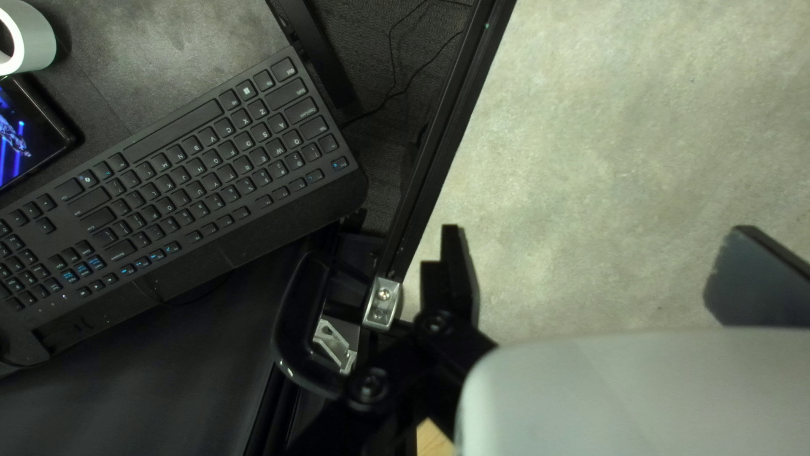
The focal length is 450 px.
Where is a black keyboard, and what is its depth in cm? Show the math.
Pixel: (246, 149)
Endpoints: (127, 139), (188, 251)
Apparent size = √((188 − 127)² + (251 − 139)²) = 128 px
Real size ≈ 12.6 cm
Depth = focal length × real size / apparent size = 450 × 12.6 / 128 = 44.3 cm
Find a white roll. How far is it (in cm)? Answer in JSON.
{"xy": [35, 57], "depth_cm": 39.6}
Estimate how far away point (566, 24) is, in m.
0.250
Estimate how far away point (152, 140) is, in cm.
43.9
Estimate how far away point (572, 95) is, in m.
0.266
